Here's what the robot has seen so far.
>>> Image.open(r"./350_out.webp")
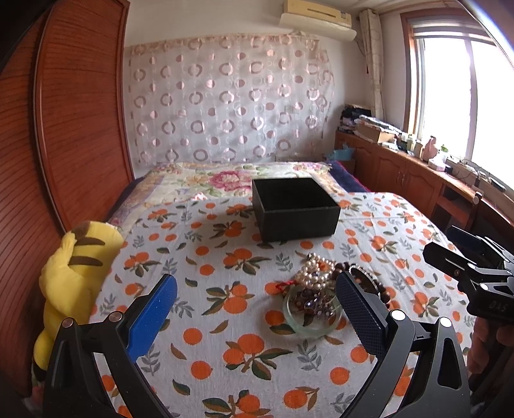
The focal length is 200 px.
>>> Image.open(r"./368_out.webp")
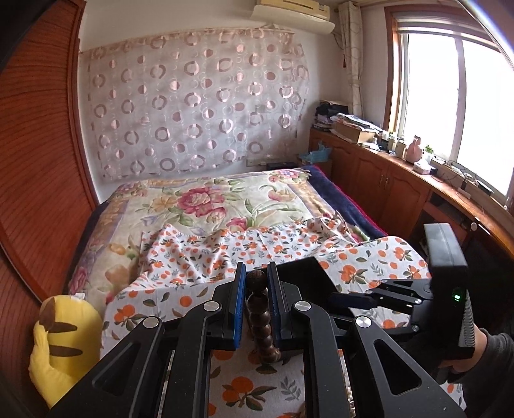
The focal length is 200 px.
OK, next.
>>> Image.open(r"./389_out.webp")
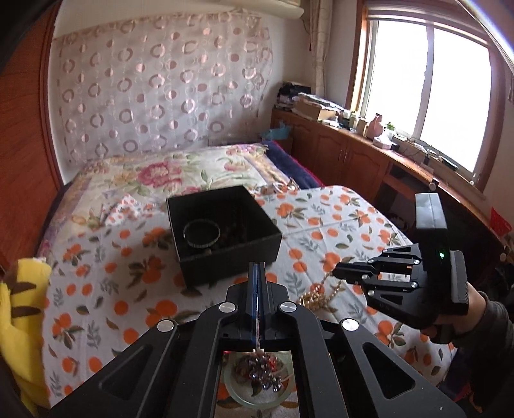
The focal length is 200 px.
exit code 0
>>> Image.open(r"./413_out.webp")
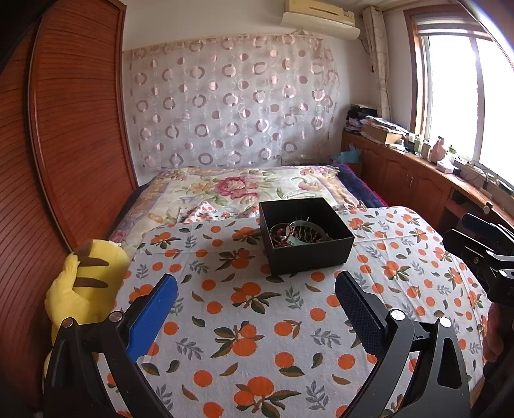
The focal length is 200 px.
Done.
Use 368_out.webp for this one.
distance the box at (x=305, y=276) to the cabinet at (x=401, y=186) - 4.3 feet
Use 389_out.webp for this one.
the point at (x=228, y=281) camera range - 0.8 feet
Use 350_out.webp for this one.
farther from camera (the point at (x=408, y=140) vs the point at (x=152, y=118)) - The point at (x=152, y=118)
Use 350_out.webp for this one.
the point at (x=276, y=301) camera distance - 0.7 feet
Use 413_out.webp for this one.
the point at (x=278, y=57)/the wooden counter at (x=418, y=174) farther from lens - The point at (x=278, y=57)
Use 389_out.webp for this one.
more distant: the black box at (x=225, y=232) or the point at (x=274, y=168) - The point at (x=274, y=168)
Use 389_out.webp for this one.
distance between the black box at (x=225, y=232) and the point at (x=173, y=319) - 0.5 feet
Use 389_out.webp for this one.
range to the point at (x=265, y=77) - 5.8 feet
